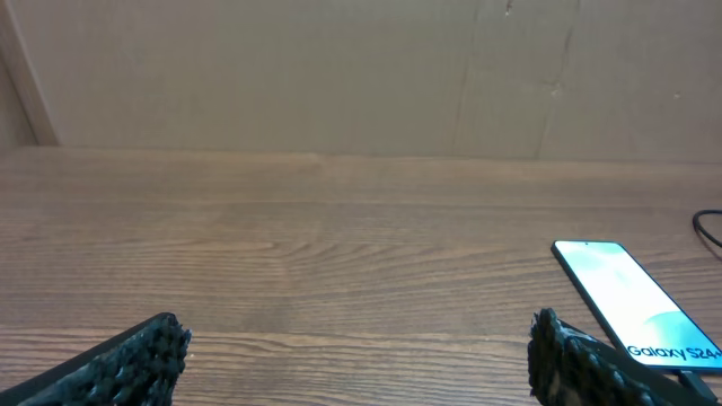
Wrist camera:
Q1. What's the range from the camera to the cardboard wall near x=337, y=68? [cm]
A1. 56.3 cm.

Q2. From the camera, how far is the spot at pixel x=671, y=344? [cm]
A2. 28.9 cm.

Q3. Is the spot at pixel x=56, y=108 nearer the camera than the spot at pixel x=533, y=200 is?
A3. Nope.

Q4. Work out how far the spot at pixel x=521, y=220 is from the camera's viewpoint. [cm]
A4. 45.7 cm.

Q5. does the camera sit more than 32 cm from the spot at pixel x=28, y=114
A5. Yep.

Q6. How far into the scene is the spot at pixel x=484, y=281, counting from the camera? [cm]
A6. 35.9 cm.

